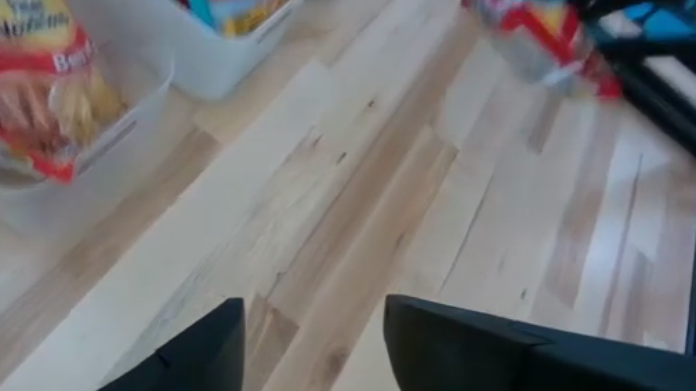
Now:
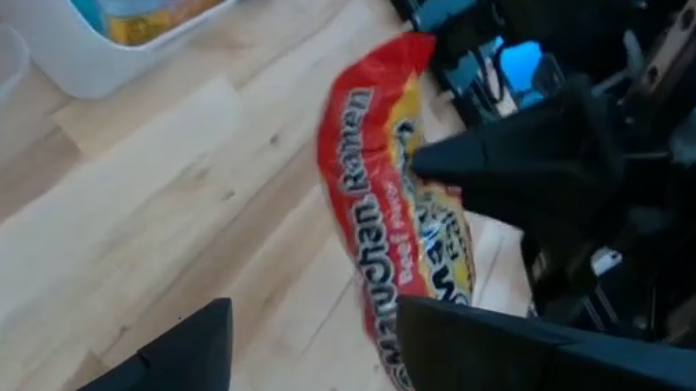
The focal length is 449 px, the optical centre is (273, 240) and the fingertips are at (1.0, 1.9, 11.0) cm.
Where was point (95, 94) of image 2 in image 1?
[220, 94]
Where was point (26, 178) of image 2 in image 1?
[183, 169]
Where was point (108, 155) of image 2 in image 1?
[239, 139]
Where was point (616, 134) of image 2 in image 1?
out of view
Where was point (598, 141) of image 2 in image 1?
out of view
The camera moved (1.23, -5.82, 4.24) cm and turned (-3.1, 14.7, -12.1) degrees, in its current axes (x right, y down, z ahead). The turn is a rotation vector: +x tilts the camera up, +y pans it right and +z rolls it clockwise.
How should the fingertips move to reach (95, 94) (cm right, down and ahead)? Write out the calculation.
Same point in image 1: (220, 94)
Lens distortion: small
Corrected for the turn = (220, 94) rotated by (3.1, -14.7, 12.1) degrees = (133, 36)
Shift in y = 36 - 94 = -58 px
Pixels from centre = 36 - 240 = -204 px
Depth = (focal length * move down - pixels from centre * move ahead) / shift = (449 * (-5.82) - (-204) * 4.24) / (-58) = (-2613.18 - (-864.96)) / (-58) = -1748.22 / (-58) = 30.1 cm
Right of the camera = (x - centre x) * depth / focal length = (95 - 273) * 30.1 / 449 = -11.9 cm
Down from the camera = (y - centre y) * depth / focal length = (94 - 240) * 30.1 / 449 = -9.8 cm
From the fingertips = (right, down, depth) - fingertips = (-11.9, -9.8, 30.1) - (1.0, 1.9, 11.0) = (-12.9, -11.7, 19.1) cm
Would closing now pinch that exact spot? no
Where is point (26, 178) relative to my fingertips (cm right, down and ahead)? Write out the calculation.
Same point in image 1: (183, 169)
Lens distortion: small
Corrected for the turn = (183, 169) rotated by (3.1, -14.7, 12.1) degrees = (75, 105)
Shift in y = 105 - 178 = -73 px
Pixels from centre = 105 - 240 = -135 px
Depth = (focal length * move down - pixels from centre * move ahead) / shift = (449 * (-5.82) - (-135) * 4.24) / (-73) = (-2613.18 - (-572.4)) / (-73) = -2040.78 / (-73) = 28.0 cm
Right of the camera ≈ -15.6 cm
Down from the camera ≈ -3.9 cm
From the fingertips = (right, down, depth) - fingertips = (-15.6, -3.9, 28.0) - (1.0, 1.9, 11.0) = (-16.6, -5.8, 17.0) cm
Would closing now pinch that exact spot? no
